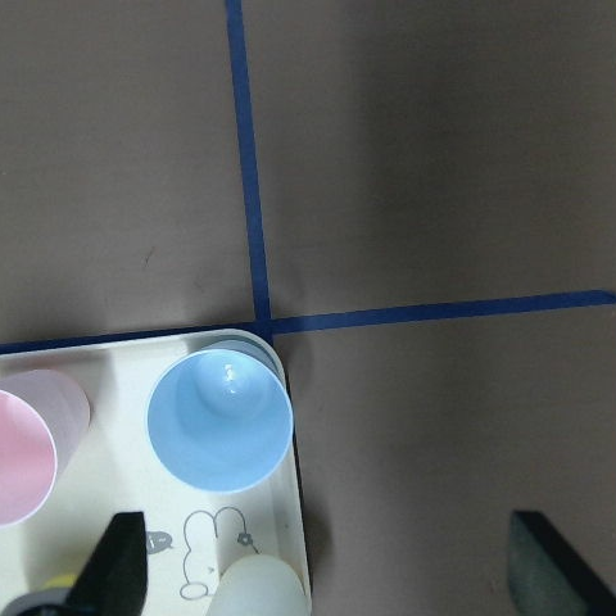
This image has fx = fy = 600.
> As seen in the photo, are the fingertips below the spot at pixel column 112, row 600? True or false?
false
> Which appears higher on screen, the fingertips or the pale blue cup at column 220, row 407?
the pale blue cup at column 220, row 407
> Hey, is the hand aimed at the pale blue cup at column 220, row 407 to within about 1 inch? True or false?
false
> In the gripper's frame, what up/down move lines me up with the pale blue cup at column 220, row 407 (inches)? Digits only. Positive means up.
-1.3
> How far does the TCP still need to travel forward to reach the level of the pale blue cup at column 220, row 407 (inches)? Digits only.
9.0
